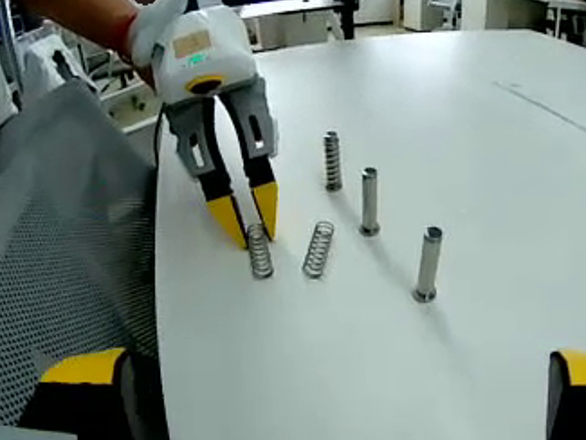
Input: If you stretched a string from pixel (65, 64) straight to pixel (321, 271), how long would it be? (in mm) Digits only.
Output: 1324
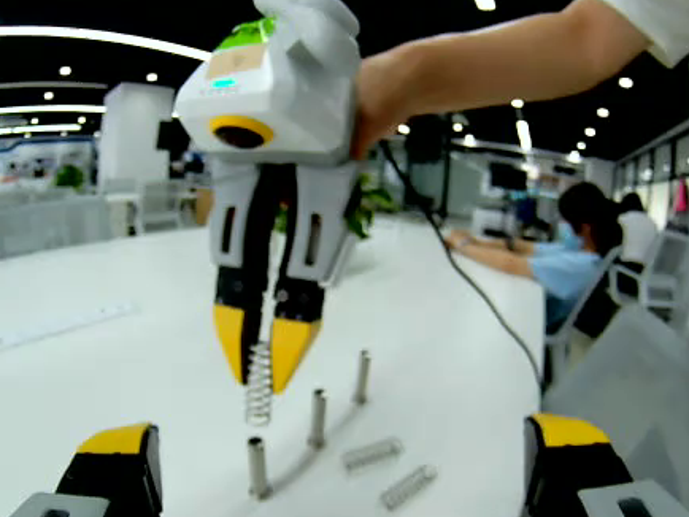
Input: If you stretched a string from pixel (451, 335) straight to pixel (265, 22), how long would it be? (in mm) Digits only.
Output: 492
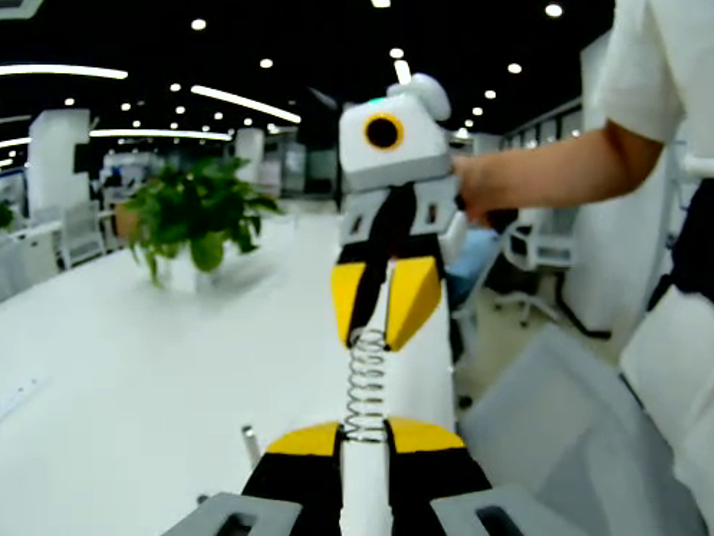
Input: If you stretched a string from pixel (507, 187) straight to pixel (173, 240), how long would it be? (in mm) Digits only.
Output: 587
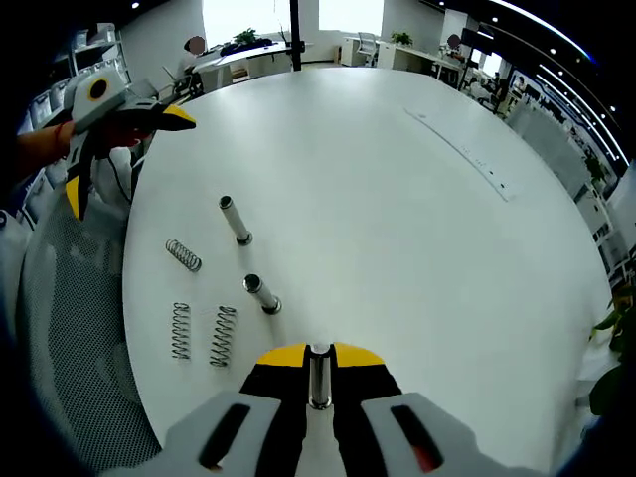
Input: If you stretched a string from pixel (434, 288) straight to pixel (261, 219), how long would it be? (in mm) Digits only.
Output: 189
